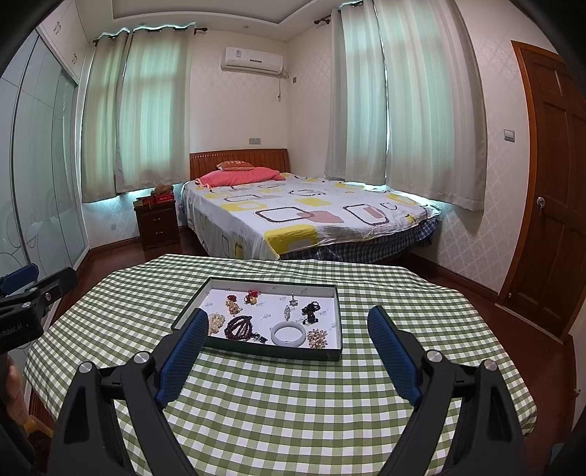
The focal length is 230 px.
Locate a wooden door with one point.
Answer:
(556, 190)

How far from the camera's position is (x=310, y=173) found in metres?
2.754

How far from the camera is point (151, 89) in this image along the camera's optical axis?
1.700 meters

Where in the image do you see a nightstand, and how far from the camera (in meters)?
(155, 223), 2.065 meters

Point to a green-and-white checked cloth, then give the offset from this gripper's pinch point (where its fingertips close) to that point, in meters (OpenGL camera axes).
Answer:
(293, 402), offset (0.009, -0.196, -0.160)

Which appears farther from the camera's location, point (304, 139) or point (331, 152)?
point (304, 139)

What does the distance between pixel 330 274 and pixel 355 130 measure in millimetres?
1754

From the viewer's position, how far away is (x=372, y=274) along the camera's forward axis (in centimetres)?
68.9

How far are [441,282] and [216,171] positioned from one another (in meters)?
2.487

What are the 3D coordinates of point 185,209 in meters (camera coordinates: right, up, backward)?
(-1.097, 0.453, -2.228)

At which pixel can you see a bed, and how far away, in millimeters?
[304,216], 995 millimeters

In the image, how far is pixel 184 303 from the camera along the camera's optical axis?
52.4 centimetres

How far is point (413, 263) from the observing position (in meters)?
1.723

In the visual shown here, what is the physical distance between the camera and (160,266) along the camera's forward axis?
744 mm

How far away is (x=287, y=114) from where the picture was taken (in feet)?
9.227

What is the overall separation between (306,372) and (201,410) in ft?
0.619

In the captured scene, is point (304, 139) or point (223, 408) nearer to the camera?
point (223, 408)

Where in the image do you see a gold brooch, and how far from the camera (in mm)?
(317, 338), 410 mm

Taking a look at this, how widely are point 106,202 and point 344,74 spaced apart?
2963 millimetres

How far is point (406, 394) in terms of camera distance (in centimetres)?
6.5

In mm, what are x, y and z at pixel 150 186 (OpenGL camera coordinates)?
(-1554, 742, -2145)

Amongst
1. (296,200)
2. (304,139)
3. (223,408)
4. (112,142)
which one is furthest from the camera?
(304,139)

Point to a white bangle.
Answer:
[288,334]
